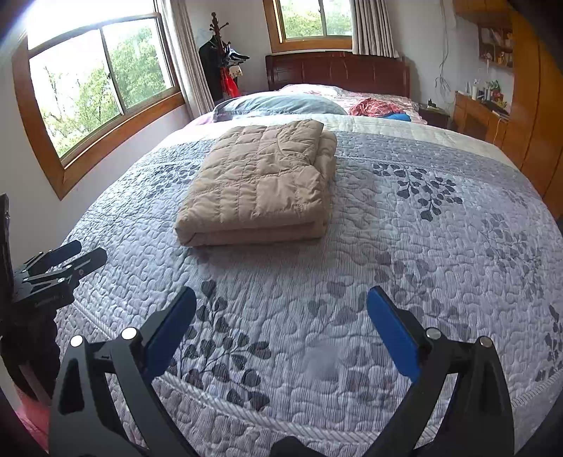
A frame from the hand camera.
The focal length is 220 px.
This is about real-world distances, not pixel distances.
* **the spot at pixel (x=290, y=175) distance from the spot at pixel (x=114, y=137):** 1561 mm
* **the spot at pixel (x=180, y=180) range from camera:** 490 mm
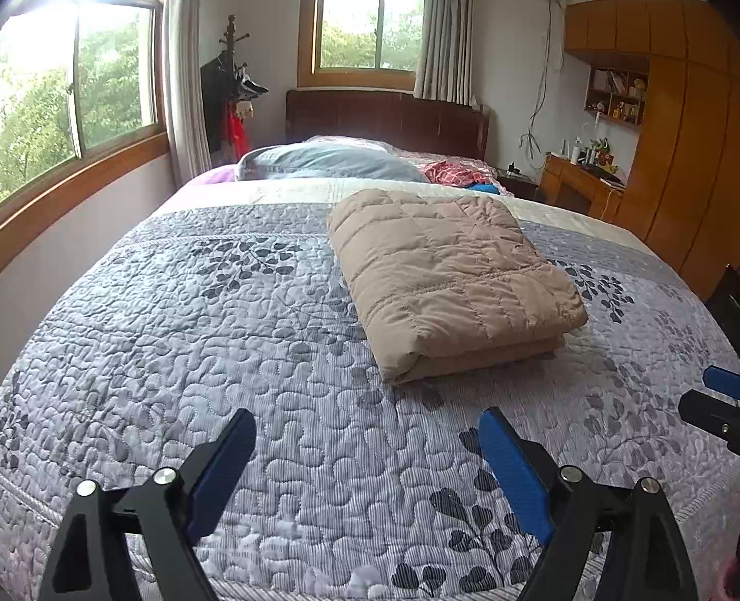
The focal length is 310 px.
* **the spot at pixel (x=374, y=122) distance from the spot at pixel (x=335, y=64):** 713 mm
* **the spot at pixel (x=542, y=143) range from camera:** 2478 mm
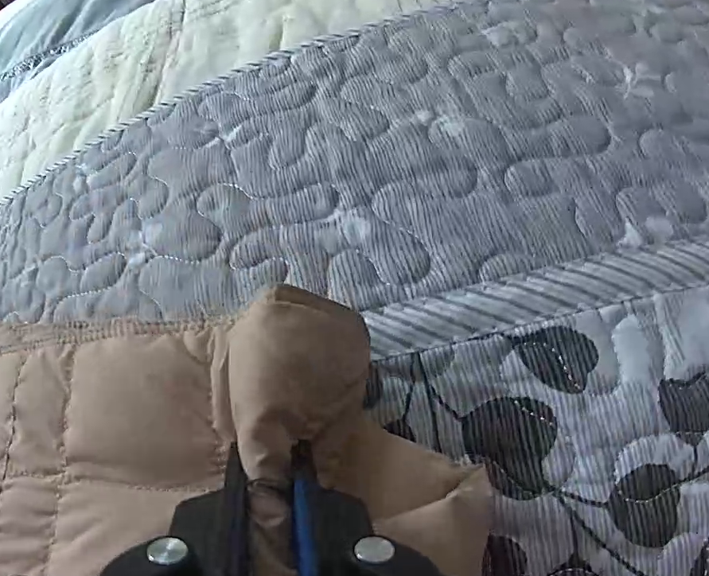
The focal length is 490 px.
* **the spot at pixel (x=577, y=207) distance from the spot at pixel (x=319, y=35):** 163 mm
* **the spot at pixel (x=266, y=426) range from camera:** 98 mm
